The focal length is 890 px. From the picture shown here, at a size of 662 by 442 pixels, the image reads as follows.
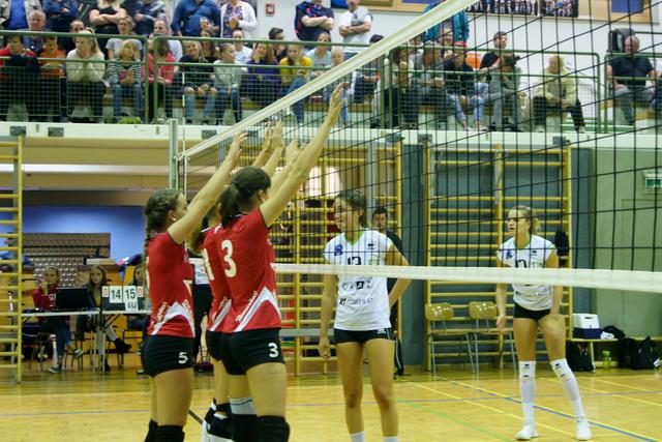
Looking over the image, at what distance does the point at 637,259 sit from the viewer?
13.2 m

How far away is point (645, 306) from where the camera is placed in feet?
45.4

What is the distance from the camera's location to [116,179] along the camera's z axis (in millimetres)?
19266

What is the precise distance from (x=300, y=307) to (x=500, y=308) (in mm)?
5350

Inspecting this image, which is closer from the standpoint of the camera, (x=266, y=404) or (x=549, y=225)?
(x=266, y=404)

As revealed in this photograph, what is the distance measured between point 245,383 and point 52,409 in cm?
554

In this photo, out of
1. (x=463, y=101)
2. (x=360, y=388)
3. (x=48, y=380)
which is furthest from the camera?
(x=48, y=380)

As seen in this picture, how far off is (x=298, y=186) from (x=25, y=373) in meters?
10.3

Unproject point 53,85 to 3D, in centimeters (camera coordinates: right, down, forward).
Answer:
(-393, -192, 1258)

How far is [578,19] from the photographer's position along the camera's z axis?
1773 cm

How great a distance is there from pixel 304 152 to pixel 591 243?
8.76 m

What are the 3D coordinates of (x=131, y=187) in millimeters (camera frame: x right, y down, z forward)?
(-4465, -742, 19953)

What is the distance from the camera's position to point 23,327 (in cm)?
1457

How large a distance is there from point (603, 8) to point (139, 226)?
11.8m

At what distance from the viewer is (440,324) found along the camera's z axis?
44.3ft

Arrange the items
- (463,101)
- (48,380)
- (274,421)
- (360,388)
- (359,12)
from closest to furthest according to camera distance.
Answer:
(274,421), (360,388), (463,101), (48,380), (359,12)

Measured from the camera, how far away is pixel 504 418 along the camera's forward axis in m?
8.82

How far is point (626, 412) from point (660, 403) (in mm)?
880

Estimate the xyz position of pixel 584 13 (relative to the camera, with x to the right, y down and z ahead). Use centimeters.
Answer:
(527, -429, 1847)

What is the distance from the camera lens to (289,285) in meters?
12.8

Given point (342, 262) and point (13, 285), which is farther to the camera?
point (13, 285)

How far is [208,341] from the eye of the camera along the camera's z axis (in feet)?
18.3
